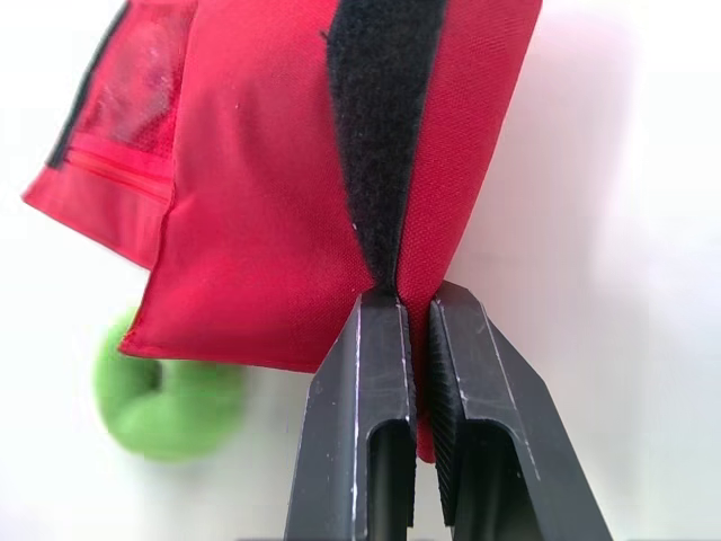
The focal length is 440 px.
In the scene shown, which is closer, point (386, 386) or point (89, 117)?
point (386, 386)

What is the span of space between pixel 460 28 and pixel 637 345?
88 millimetres

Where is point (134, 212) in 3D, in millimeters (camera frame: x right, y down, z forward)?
(-111, -29, 214)

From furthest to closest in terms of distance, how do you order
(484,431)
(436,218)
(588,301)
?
(588,301), (436,218), (484,431)

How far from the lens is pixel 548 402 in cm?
6.2

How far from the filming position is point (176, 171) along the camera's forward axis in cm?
16.5

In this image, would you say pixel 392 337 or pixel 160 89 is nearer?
pixel 392 337

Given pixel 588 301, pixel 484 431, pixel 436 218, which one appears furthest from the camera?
pixel 588 301

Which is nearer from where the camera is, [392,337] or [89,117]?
[392,337]

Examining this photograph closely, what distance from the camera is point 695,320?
0.106 meters

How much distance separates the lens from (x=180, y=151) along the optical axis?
0.163m

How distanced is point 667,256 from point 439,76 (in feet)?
0.263

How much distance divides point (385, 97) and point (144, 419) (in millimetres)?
170

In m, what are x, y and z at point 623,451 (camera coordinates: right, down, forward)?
(0.065, 0.044, 0.106)

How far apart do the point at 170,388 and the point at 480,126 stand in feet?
0.532

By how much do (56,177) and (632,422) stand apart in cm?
32.8

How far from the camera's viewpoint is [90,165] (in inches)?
9.59

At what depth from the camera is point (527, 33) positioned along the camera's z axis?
84 mm

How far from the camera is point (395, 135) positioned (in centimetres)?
8.2

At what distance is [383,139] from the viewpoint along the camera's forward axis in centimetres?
8.3

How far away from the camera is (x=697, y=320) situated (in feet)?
0.348

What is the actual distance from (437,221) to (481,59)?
0.032m

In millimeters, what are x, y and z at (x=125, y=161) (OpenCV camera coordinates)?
(-122, -58, 227)
